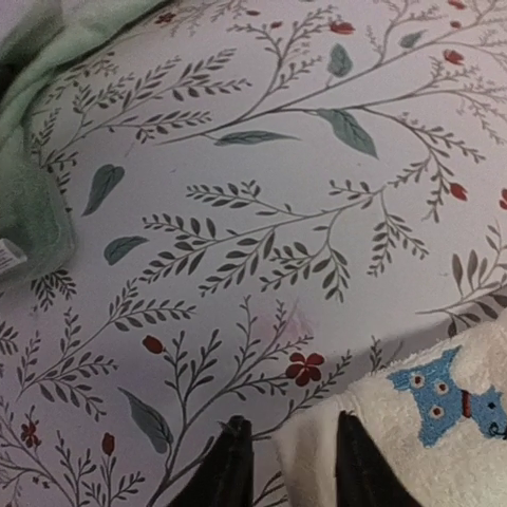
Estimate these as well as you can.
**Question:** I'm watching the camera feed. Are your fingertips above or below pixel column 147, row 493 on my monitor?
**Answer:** above

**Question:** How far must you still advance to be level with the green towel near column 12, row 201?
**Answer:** 8.3 centimetres

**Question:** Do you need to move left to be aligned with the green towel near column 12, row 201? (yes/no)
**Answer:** yes

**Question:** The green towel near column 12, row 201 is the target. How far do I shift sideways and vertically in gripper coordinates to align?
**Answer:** left: 15.0 centimetres / up: 4.5 centimetres

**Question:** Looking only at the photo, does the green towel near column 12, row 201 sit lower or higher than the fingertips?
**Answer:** higher

